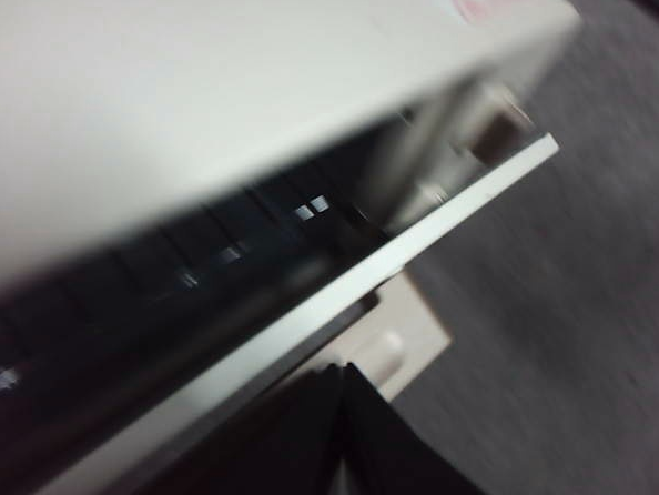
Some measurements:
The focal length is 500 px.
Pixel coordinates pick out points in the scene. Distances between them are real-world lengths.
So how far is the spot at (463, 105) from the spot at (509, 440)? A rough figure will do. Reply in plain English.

I get 23 cm.

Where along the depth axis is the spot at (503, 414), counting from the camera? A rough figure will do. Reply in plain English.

Depth: 33 cm.

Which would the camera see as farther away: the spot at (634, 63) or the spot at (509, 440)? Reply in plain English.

The spot at (634, 63), I'd say.

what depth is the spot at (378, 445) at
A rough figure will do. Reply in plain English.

It's roughly 8 cm from the lens.

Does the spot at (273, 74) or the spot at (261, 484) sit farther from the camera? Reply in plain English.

The spot at (273, 74), by depth.

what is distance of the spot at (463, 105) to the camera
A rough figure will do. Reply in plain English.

Its depth is about 20 cm.

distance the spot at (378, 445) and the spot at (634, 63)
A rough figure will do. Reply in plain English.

roughly 70 cm

